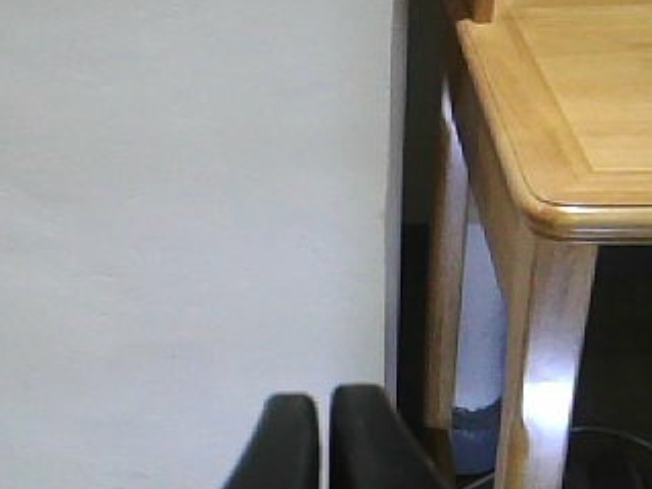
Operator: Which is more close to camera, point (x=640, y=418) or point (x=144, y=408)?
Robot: point (x=144, y=408)
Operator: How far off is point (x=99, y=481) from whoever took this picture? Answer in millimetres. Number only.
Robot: 1067
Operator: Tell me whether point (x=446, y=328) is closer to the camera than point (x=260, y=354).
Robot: nope
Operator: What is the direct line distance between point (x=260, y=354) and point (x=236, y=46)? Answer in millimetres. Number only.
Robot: 316
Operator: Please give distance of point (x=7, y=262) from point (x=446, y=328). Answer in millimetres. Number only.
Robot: 531
